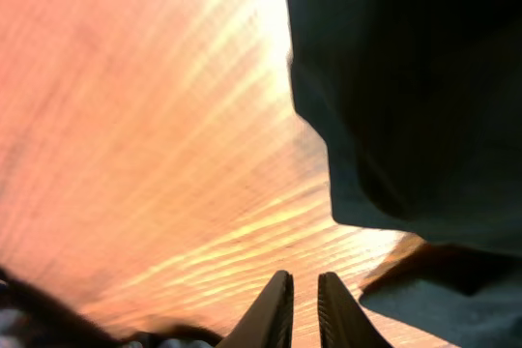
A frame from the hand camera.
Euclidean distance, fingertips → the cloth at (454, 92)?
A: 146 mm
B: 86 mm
B
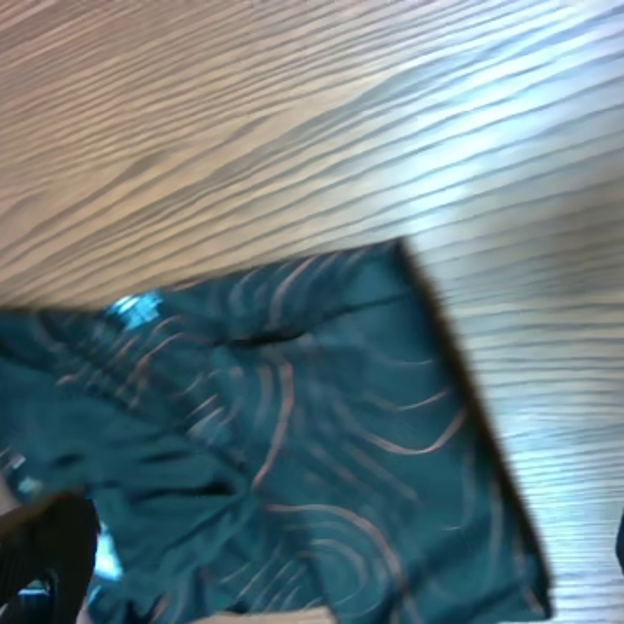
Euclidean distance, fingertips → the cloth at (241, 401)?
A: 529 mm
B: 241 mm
B
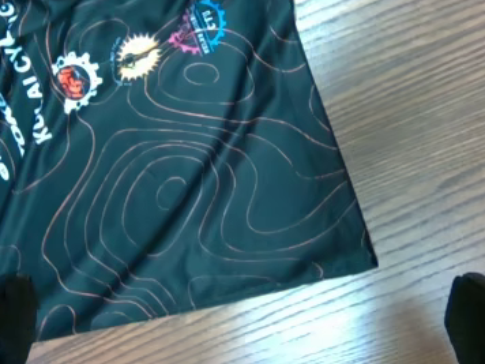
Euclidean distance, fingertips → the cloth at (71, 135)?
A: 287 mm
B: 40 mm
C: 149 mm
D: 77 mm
A
